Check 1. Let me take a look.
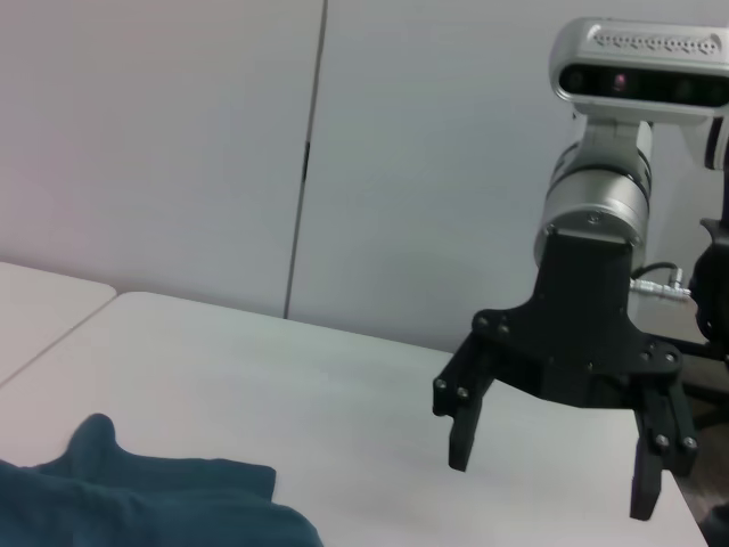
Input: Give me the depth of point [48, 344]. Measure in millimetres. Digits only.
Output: 667
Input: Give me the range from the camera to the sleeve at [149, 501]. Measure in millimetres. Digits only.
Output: 473
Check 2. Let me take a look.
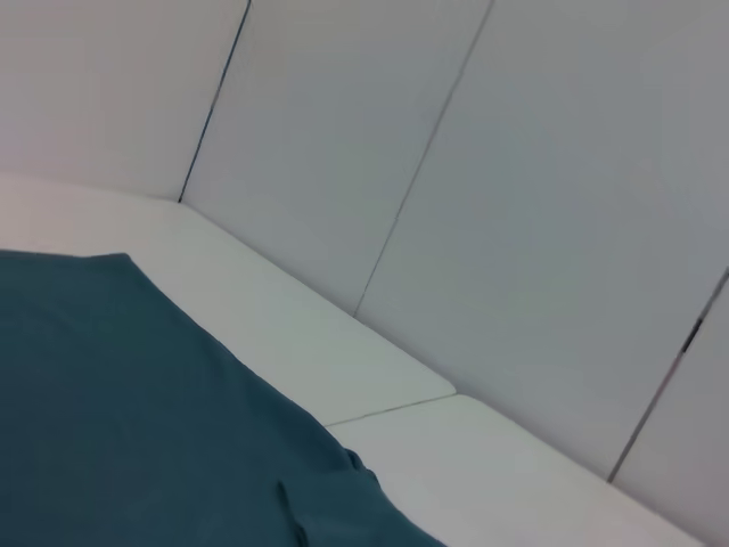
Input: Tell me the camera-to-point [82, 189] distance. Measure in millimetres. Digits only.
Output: 984
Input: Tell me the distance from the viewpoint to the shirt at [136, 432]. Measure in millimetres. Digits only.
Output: 491
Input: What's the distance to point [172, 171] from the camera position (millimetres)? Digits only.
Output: 1100
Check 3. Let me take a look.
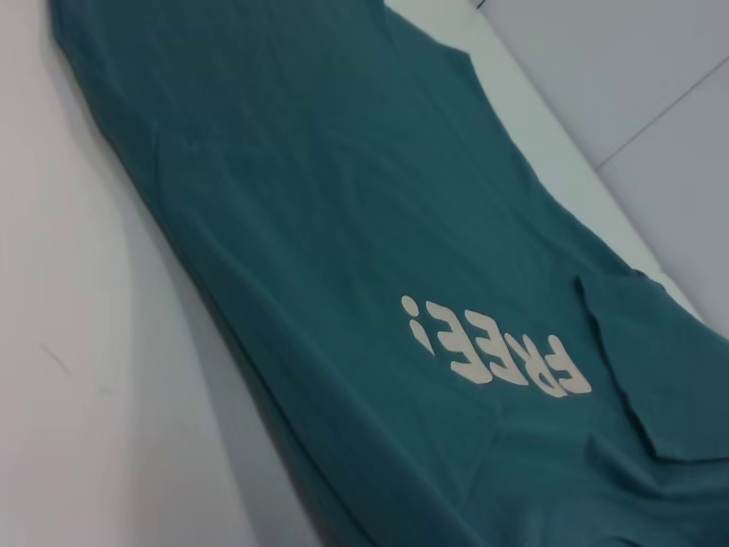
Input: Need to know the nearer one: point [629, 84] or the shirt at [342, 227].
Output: shirt at [342, 227]
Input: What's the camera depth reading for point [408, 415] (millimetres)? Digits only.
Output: 312
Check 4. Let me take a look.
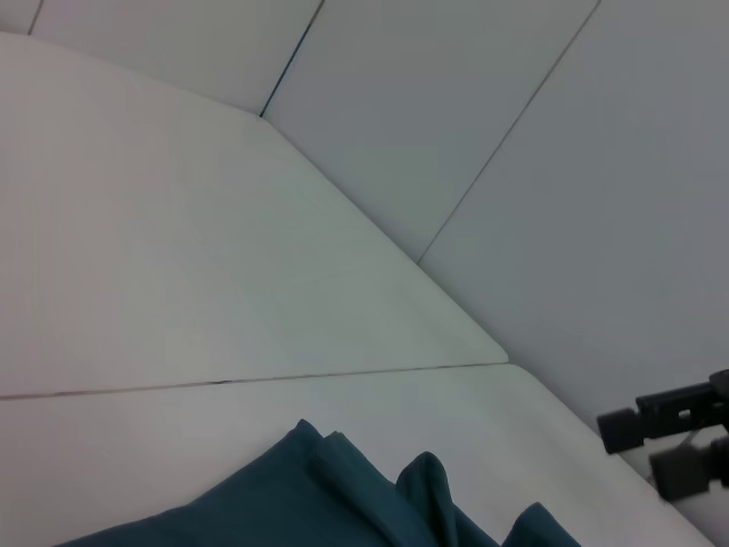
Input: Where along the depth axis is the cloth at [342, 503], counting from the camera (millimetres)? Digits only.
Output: 421
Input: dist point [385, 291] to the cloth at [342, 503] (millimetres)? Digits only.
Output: 381
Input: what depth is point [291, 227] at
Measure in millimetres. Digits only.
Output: 783
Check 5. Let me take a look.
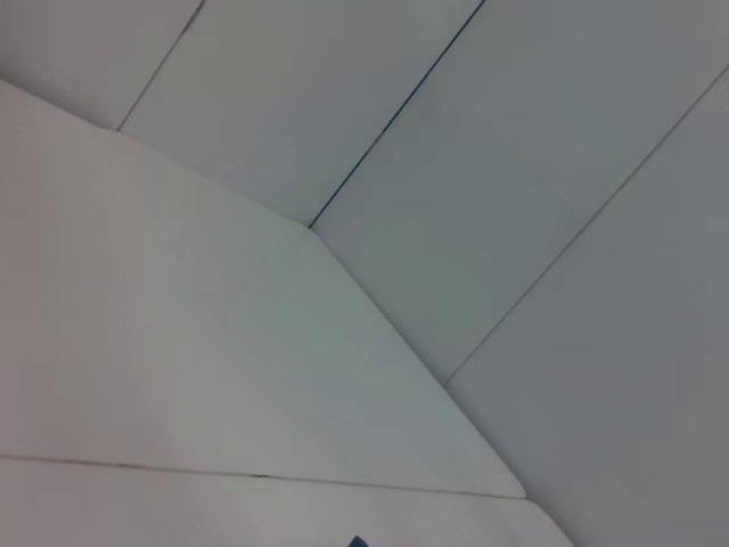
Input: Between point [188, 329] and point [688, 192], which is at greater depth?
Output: point [688, 192]
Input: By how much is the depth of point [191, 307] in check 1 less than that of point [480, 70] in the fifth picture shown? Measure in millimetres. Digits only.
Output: 254
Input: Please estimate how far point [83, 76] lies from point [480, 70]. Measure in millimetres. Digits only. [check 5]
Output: 557
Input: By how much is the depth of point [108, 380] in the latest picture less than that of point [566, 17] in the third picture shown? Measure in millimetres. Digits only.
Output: 625
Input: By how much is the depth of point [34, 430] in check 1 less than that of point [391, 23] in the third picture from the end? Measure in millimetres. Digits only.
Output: 177
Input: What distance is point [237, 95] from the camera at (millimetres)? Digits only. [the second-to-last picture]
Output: 1056
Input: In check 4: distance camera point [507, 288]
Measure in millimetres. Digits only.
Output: 856
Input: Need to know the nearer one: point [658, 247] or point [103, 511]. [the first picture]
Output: point [103, 511]
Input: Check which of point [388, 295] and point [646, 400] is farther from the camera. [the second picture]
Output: point [388, 295]
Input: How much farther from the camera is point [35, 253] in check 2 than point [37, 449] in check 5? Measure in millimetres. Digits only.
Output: 334
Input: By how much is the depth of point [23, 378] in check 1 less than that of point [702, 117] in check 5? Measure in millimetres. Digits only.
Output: 233
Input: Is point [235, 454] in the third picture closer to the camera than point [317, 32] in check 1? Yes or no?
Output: Yes.
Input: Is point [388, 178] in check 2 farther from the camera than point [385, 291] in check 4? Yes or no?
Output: Yes.
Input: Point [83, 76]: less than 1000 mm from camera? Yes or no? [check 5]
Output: Yes.
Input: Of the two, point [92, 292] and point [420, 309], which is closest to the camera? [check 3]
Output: point [92, 292]
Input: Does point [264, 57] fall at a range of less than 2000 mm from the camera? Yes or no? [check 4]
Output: Yes.
